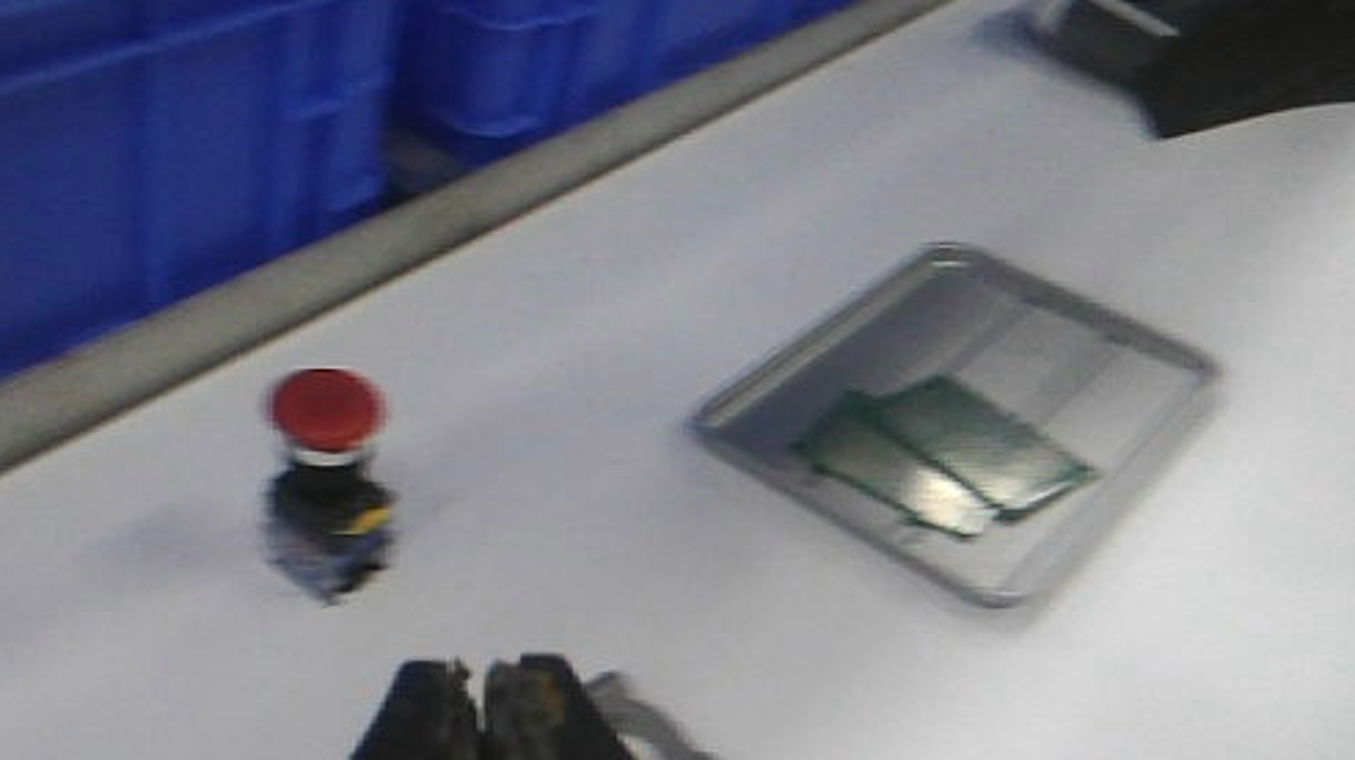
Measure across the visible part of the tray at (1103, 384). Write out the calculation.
Actual size ≈ 15.1 cm
Edge pixels: (822, 324), (1130, 502)
Apparent size = sqrt((1130 - 822)^2 + (502 - 324)^2) = 356 px
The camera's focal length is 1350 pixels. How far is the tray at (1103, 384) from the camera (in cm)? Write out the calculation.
Depth = focal length * actual size / apparent size = 1350 * 15.1 / 356 = 57.3 cm
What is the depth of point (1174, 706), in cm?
47.0
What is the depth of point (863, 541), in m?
0.524
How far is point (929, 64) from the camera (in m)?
0.900
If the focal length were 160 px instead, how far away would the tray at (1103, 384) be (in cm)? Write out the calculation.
Depth = focal length * actual size / apparent size = 160 * 15.1 / 356 = 6.8 cm
